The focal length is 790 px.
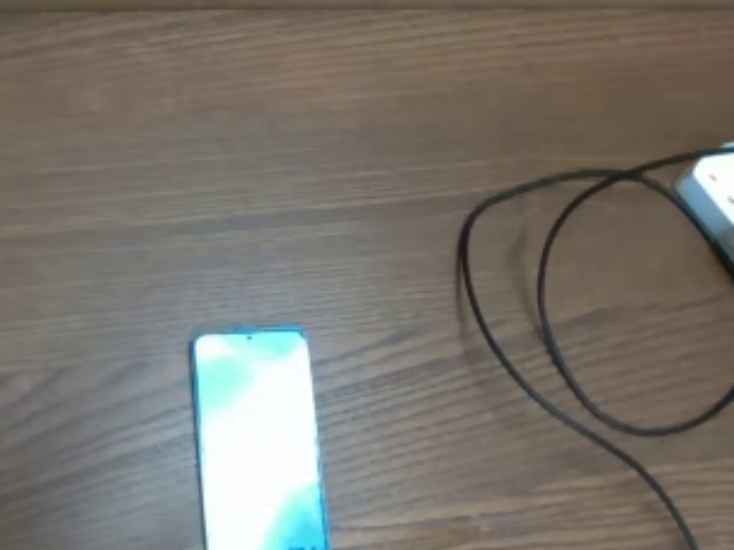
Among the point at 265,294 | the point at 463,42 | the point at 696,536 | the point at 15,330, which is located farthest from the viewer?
the point at 463,42

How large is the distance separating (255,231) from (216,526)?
0.20 metres

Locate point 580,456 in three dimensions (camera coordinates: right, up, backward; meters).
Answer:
(0.148, -0.129, -0.561)

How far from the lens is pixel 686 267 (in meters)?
0.64

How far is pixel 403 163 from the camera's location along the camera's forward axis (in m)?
0.59

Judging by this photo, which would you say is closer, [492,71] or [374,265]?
[374,265]

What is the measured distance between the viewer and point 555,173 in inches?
24.81

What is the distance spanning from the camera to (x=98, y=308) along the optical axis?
0.49 meters

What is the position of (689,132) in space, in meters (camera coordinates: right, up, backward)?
(0.263, 0.116, -0.683)

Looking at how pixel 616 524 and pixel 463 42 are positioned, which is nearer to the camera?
pixel 616 524

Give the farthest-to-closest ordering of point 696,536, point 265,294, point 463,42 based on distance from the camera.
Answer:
point 463,42 → point 696,536 → point 265,294

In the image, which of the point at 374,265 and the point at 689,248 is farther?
the point at 689,248

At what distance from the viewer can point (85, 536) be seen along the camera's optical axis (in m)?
0.45

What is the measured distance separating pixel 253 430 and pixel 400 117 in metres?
0.26

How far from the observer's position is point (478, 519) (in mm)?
523

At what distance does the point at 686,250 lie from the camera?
0.65 m

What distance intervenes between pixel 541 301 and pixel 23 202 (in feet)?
1.21

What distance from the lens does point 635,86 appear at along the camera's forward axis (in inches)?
26.83

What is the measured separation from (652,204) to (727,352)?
128mm

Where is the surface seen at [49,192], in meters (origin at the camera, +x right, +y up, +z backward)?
(-0.209, 0.054, -0.505)

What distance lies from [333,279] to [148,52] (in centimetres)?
20.8

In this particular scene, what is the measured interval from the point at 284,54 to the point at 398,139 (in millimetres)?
105

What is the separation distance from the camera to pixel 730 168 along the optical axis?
25.46 inches
